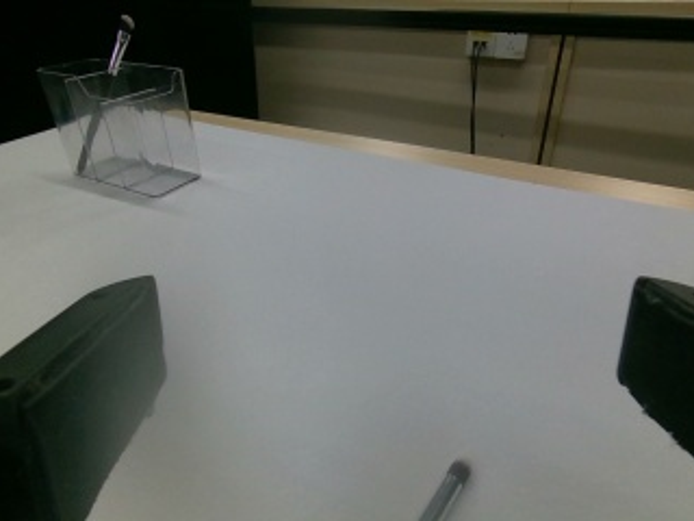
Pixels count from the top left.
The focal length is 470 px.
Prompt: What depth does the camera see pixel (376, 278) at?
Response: 30.9 centimeters

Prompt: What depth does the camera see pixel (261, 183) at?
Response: 44.4 centimeters

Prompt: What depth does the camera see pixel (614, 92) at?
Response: 132.2 centimeters

